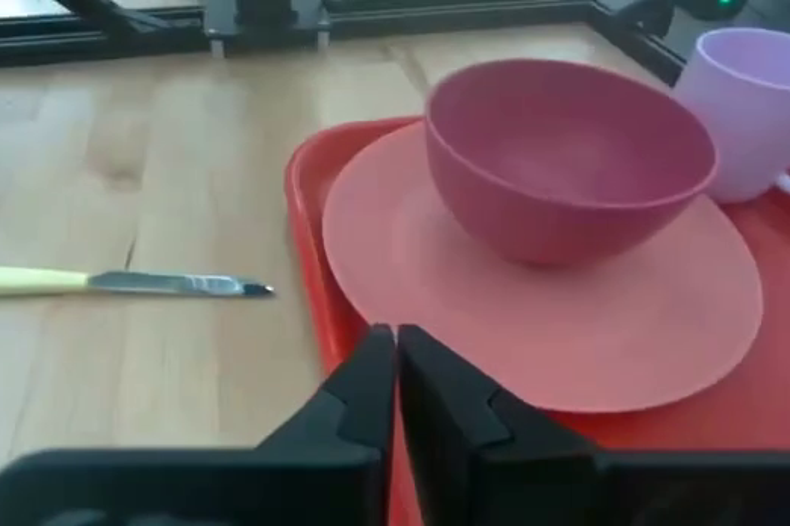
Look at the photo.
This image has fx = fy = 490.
closer to camera: the pink bowl at (574, 157) or the pink plate at (607, 337)? Answer: pink plate
What does the pink bowl at (574, 157) measure across in mm? No need to be exact. Leave out the unit. Answer: 142
Report the point-to-point distance between the pink bowl at (574, 157) and the pink plate at (607, 337). [mm] No need to be exact. Leave out the unit. Answer: 119
